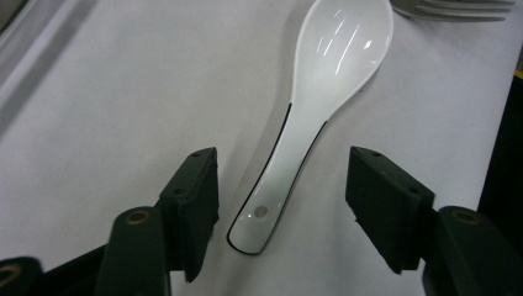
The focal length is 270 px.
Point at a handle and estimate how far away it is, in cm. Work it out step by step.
Location: (253, 225)
Edge pixels: (240, 251), (307, 116)
Apparent span = sqrt((307 - 240)**2 + (251 - 116)**2) = 151 px
Actual span ~ 7.2 cm
Distance = focal length * actual span / apparent span = 270 * 7.2 / 151 = 12.9 cm
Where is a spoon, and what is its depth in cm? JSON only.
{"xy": [345, 32], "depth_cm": 13.3}
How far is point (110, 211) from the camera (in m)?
0.118
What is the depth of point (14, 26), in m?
0.124
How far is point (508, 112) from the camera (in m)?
0.153
